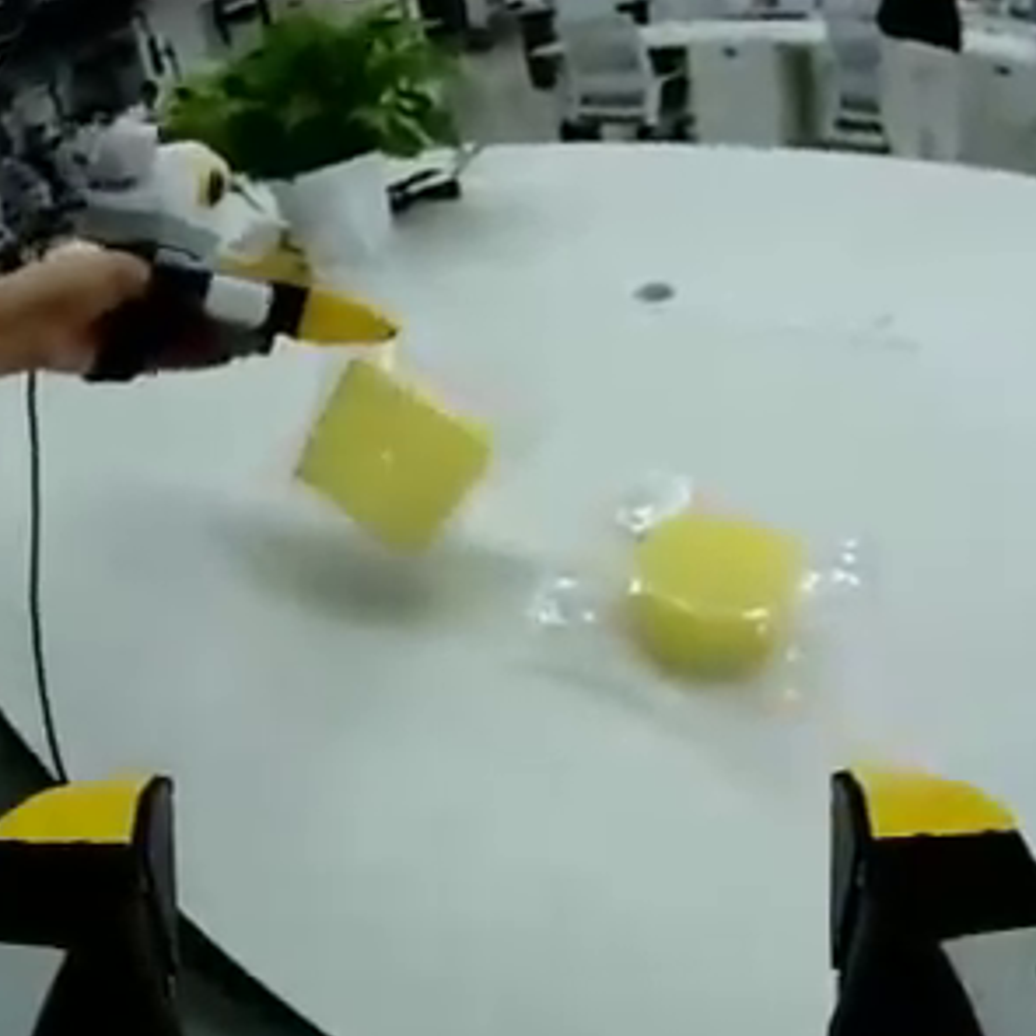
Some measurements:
Q1. What's the square yellow silicone block @ (390, 456)'s width?
A1. 3.6 inches

Q2. Which is farther from the spot the photo was taken from, the round block @ (715, 593) or the square yellow silicone block @ (390, 456)?
A2. the square yellow silicone block

Q3. Depth estimate for the potted plant, please.
A3. 29.7 inches

